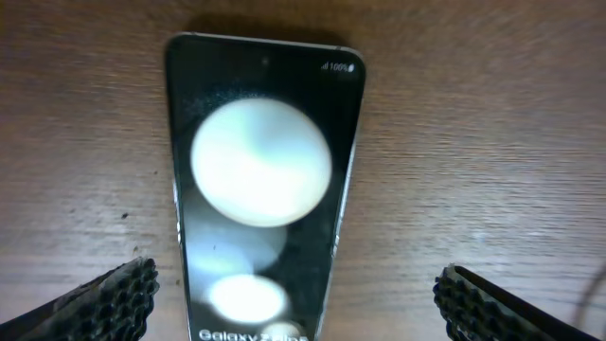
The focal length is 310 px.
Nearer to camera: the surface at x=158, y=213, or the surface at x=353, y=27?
The closer one is the surface at x=353, y=27.
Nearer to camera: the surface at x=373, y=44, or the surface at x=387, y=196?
The closer one is the surface at x=373, y=44.
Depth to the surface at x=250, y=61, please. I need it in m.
Estimated at 0.105 metres.
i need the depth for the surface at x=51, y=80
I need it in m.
Estimated at 0.117 metres.
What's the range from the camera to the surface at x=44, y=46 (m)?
0.112 metres, roughly.
